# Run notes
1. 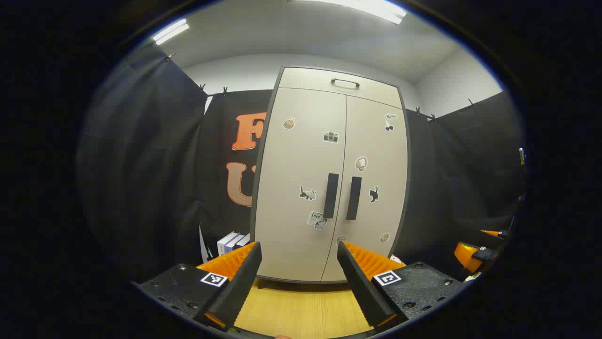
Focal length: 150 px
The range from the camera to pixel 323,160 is 46.5 centimeters.
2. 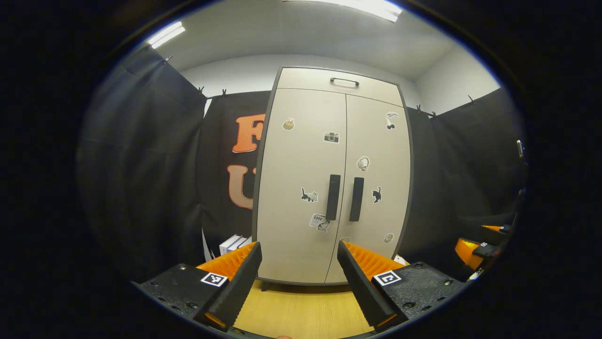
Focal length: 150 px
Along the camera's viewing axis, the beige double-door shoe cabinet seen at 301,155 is 46.0 centimeters out.
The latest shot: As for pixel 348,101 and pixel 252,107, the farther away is pixel 252,107.
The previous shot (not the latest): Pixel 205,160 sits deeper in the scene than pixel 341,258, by 85.3 centimeters.
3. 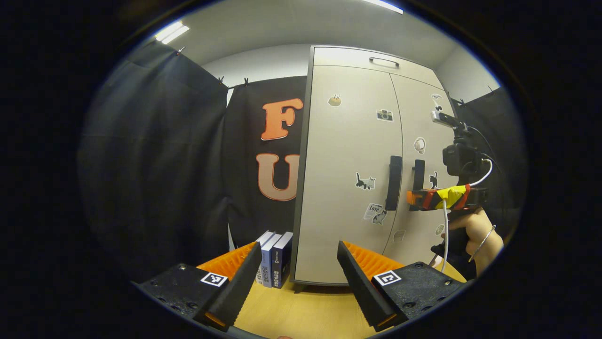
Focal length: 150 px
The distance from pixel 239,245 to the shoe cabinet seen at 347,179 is 111.5 centimeters.
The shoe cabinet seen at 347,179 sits 36.6 centimeters from the camera.
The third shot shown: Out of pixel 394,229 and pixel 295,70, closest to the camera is pixel 394,229.
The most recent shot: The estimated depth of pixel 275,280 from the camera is 43.3 centimeters.
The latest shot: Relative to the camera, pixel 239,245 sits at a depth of 102.0 centimeters.
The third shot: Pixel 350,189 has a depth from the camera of 36.4 centimeters.
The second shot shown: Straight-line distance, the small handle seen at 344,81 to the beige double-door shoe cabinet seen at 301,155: 40.0 centimeters.
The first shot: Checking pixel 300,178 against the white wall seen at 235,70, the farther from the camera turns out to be the white wall seen at 235,70.
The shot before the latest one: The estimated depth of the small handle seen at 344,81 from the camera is 49.0 centimeters.
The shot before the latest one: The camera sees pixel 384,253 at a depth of 39.7 centimeters.
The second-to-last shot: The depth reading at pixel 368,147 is 44.9 centimeters.
